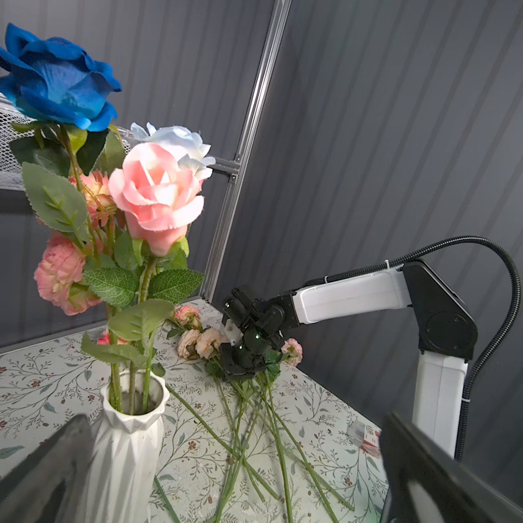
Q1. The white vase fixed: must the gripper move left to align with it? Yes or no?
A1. yes

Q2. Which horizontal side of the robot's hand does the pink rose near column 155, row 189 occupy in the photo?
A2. left

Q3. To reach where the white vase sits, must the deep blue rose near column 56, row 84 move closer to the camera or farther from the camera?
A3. farther

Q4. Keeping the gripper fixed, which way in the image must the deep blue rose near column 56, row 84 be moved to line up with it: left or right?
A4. right

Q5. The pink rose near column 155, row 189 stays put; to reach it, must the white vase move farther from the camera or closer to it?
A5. closer

